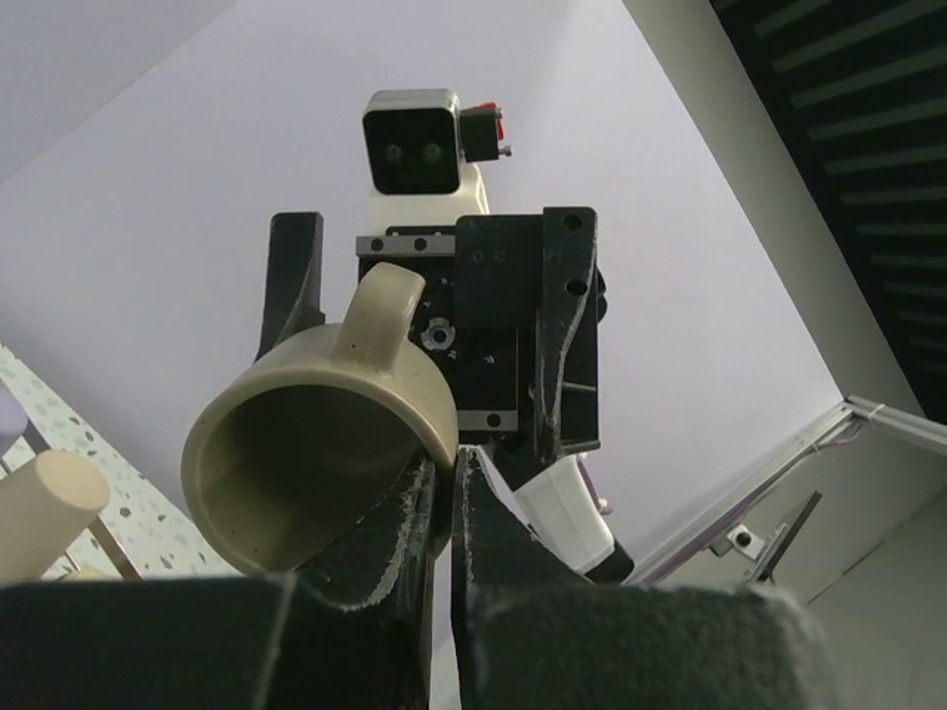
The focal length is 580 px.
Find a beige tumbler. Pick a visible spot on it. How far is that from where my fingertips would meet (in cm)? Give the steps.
Where the fingertips would meet: pixel (451, 455), depth ≈ 14.8 cm
Beige tumbler: pixel (314, 432), depth ≈ 17.4 cm
Ahead = object depth - fingertip depth = 17.4 - 14.8 = 2.6 cm
Right of the fingertips ≈ -4.3 cm
Down from the fingertips ≈ -0.2 cm
Distance = √(ahead² + right² + down²) = √(2.6² + (-4.3)² + (-0.2)²) = 5.0 cm
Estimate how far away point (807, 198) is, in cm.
243.1
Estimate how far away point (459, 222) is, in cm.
25.5
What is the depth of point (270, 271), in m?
0.236
